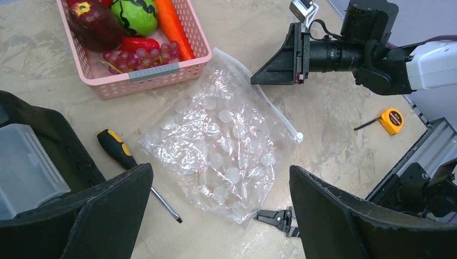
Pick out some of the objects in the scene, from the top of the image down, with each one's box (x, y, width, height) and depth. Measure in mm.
pink plastic basket: [57, 0, 155, 99], 417 mm
orange carrot: [154, 0, 41, 61], 457 mm
green striped melon: [111, 0, 47, 36], 405 mm
red pepper: [117, 37, 43, 16], 425 mm
red grape bunch: [102, 41, 77, 33], 395 mm
clear plastic zipper bag: [139, 49, 164, 175], 454 mm
yellow tape measure: [354, 108, 50, 27], 570 mm
black yellow screwdriver: [97, 129, 85, 94], 372 mm

